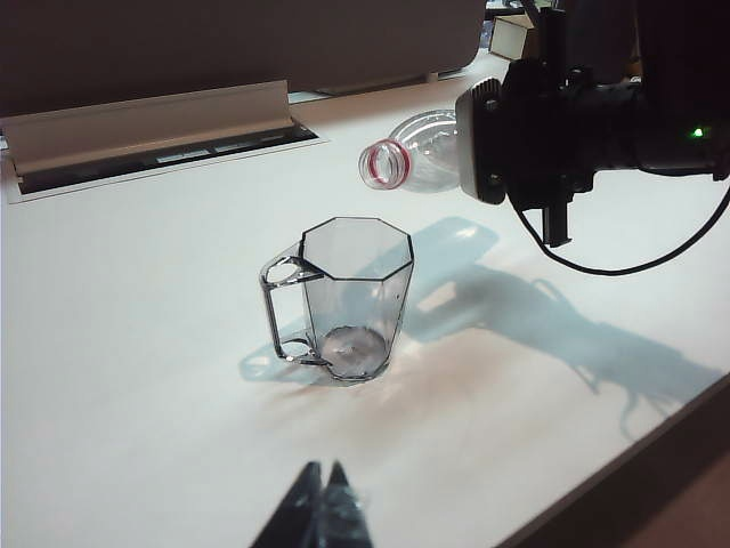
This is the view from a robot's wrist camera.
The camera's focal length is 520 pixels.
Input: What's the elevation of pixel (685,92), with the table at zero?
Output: Approximately 8.5in.
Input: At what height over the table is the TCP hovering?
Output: Approximately 8.4in.
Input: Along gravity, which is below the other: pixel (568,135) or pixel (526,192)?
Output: Pixel (526,192).
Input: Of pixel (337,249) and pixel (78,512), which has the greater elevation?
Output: Pixel (337,249).
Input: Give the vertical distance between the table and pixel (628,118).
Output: Approximately 7.6in.
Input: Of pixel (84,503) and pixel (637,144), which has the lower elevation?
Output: Pixel (84,503).
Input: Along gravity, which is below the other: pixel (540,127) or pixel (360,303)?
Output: Pixel (360,303).
